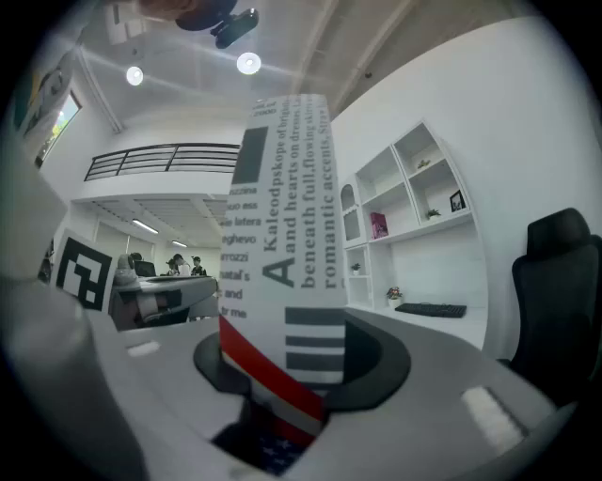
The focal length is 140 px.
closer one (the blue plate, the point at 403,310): No blue plate in this image
shelf pixel: 414,193
Distance (the point at 407,153, the point at 374,174): 13.5 inches
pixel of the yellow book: Not found
distance from the point at 403,127 to the point at 281,226: 62.0 inches
book position in the image: 282,254
